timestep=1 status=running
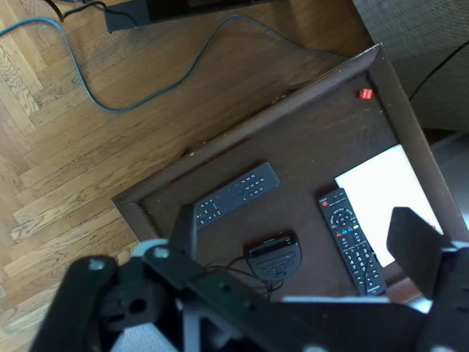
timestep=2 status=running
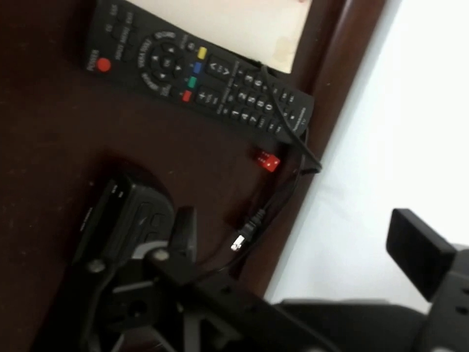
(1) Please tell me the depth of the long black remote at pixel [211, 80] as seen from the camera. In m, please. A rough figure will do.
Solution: Estimated at 0.27m.
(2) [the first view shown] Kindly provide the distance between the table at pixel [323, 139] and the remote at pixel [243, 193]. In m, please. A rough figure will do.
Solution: approx 0.17m
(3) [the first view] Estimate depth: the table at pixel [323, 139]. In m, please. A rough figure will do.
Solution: Estimated at 0.62m.
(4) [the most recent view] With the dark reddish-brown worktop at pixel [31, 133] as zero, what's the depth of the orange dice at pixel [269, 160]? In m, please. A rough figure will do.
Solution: I'd say 0.14m.
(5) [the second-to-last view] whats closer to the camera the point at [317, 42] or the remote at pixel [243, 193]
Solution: The remote at pixel [243, 193] is closer.
